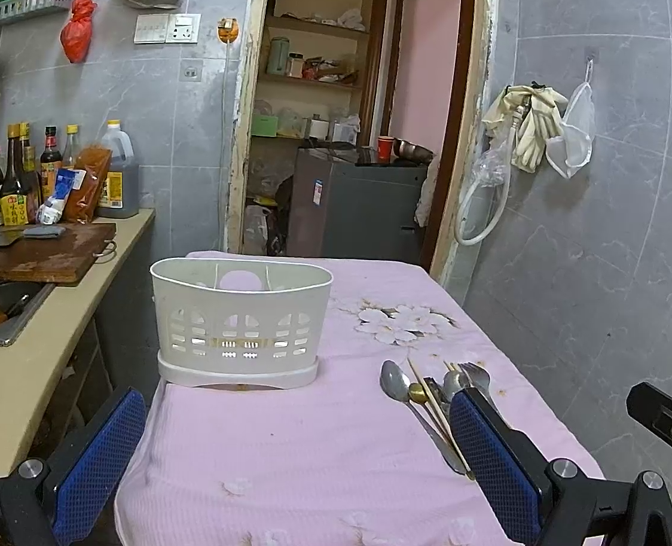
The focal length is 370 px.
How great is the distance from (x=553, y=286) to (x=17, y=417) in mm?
1146

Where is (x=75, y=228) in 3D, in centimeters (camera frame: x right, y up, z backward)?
(-54.8, 10.1, -63.6)

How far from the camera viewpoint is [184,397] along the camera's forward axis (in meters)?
0.354

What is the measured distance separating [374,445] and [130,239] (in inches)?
25.43

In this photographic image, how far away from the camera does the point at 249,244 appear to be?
1910mm

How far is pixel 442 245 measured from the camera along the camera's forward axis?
1.254 m

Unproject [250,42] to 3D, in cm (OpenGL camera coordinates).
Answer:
(-20.8, 60.9, -81.1)

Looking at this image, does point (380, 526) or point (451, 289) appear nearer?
point (380, 526)

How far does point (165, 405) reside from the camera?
33.9 centimetres

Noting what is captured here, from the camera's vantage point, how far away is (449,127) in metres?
1.174

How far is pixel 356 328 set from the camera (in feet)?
1.795

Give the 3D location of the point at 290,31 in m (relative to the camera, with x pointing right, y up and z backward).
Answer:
(-0.243, 1.522, -1.943)

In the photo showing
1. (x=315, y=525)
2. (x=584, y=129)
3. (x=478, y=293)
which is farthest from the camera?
(x=478, y=293)

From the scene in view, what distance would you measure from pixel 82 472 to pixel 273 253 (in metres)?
2.026

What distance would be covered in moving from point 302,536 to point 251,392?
0.185 metres

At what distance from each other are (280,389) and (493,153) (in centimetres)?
92.6

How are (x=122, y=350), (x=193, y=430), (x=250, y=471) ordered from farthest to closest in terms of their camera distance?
1. (x=122, y=350)
2. (x=193, y=430)
3. (x=250, y=471)

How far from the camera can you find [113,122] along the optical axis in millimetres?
736

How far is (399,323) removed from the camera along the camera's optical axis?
584 millimetres

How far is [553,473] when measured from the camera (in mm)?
63

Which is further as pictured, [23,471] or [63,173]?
[63,173]

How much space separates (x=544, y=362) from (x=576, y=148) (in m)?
0.584

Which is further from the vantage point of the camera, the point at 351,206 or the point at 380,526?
the point at 351,206
